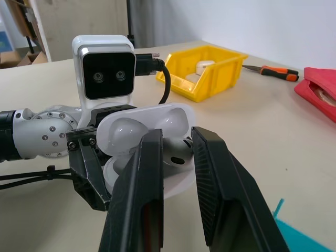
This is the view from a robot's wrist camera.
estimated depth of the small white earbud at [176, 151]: 11 cm
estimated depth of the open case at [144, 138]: 8 cm
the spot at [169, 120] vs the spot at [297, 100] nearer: the spot at [169, 120]
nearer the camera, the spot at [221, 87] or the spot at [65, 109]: the spot at [65, 109]
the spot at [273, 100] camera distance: 47 cm
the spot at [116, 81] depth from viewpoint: 17 cm
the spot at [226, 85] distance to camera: 49 cm
